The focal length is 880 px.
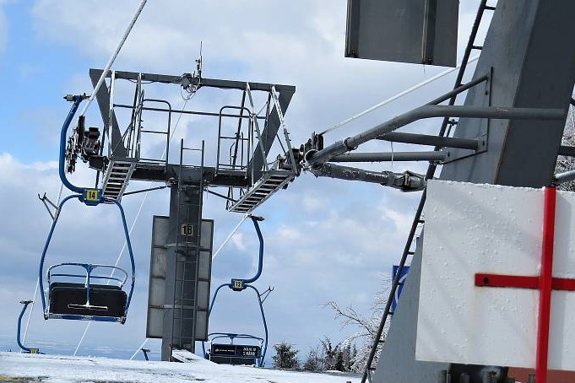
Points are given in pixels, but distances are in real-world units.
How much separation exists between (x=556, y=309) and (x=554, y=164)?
8.03 ft

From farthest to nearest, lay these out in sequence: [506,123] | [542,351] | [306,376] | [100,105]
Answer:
[100,105] → [306,376] → [506,123] → [542,351]

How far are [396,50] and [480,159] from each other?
1404 mm

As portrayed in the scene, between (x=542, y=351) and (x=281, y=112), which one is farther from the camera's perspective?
(x=281, y=112)

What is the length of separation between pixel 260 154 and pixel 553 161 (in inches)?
555

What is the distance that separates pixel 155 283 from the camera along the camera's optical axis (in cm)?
2096

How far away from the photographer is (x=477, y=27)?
687 cm

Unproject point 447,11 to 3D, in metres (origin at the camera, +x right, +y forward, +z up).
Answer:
(1.34, 7.32, 1.50)

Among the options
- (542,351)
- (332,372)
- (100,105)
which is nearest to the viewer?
(542,351)

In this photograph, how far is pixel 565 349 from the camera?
374 cm

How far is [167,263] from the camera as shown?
20.7 m

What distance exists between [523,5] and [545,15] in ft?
0.72

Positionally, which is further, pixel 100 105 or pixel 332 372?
pixel 100 105

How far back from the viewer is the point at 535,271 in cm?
375

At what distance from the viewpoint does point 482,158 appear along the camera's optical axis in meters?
6.18

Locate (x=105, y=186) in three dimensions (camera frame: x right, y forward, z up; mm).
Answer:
(-3923, 18899, 118)

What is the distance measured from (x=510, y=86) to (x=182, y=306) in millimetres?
15620

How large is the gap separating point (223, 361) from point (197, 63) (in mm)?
9070

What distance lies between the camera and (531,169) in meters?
5.95

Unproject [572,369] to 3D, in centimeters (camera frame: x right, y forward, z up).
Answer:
(125, 383, -78)

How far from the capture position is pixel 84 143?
1786 centimetres

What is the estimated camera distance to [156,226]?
2114 cm

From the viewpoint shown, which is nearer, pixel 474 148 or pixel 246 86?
pixel 474 148
